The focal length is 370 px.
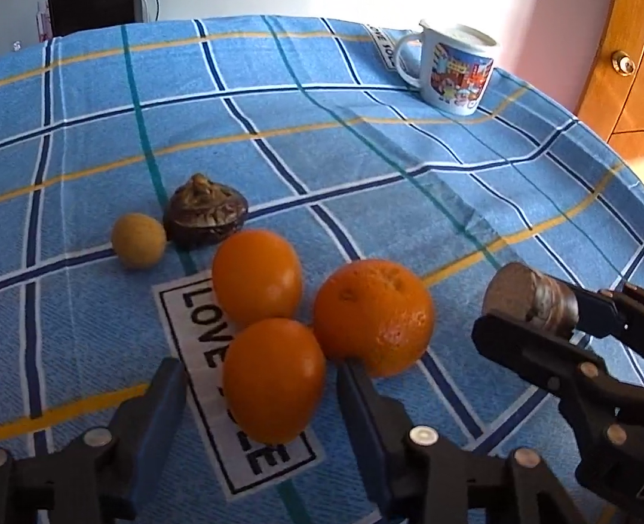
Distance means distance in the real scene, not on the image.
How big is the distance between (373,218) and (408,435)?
5.67 inches

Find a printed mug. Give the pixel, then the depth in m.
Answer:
(449, 68), 0.343 m

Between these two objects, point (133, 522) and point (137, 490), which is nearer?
point (137, 490)

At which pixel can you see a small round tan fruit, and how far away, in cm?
(137, 242), 14.3 cm

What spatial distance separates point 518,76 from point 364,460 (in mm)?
1153

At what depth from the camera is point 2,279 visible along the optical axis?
128 millimetres

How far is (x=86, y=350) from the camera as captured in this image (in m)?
0.118

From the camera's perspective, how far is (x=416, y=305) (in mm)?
128

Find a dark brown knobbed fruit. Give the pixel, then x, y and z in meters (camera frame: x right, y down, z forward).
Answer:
[205,218], at (-0.052, -0.020, 0.159)

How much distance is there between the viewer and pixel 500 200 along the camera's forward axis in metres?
0.255

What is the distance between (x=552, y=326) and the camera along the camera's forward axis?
119 millimetres

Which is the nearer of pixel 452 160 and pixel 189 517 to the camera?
pixel 189 517

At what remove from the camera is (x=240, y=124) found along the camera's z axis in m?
0.259

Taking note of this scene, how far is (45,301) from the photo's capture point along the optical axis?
0.127m

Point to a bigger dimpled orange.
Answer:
(372, 317)

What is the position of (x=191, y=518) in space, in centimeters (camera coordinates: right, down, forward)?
(-3.8, 8.1, 8.9)

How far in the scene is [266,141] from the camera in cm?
25.0

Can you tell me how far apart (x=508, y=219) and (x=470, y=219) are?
4.2 centimetres

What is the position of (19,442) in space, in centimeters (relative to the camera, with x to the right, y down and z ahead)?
(-10.5, 6.6, 8.5)

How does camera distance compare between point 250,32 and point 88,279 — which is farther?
point 250,32

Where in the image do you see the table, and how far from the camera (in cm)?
(391, 163), 25.3 cm

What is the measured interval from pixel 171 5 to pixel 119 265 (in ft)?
5.180
